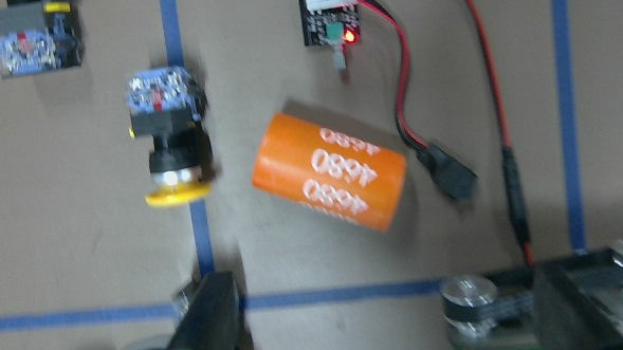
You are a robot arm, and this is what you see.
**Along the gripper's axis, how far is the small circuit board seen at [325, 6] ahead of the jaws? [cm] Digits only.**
14.5

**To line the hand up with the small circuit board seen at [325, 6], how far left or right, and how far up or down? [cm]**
2.3 left; 10.0 up

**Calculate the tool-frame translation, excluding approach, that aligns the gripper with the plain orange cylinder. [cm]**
1.1 left; 0.5 up

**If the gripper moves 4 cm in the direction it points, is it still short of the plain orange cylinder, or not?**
Yes.

